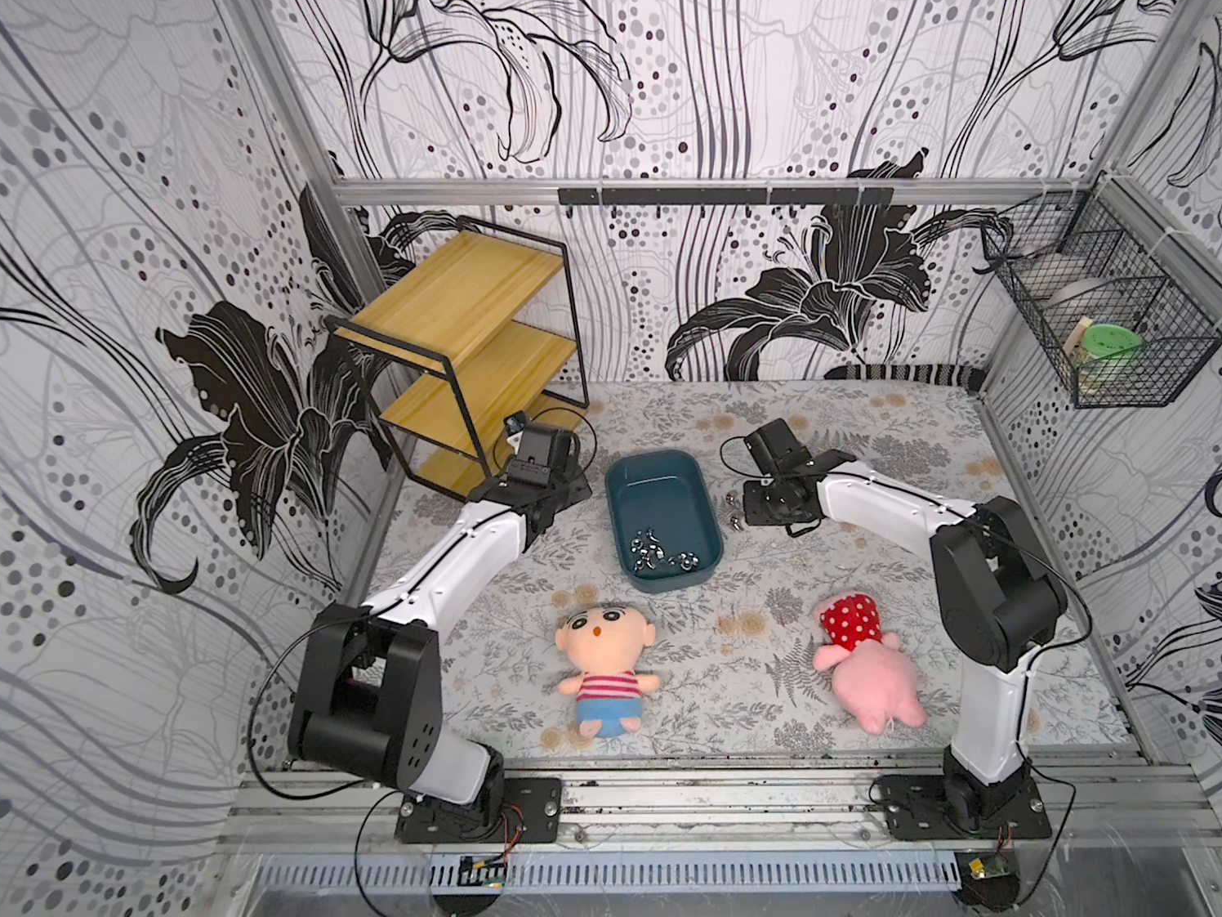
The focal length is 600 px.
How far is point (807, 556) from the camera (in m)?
0.98
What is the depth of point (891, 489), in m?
0.62
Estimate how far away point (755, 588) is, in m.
0.95
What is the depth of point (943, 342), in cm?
120.6
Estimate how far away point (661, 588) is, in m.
0.95
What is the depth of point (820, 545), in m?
1.00
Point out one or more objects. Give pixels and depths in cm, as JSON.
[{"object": "teal plastic storage box", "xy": [666, 498], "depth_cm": 104.7}, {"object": "silver wing nut", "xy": [729, 497], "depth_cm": 104.5}, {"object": "pile of silver wing nuts", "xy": [647, 553], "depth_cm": 97.9}]
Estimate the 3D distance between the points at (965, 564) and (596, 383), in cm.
88.6
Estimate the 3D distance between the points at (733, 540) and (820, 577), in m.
0.15
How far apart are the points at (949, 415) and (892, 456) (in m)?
0.17
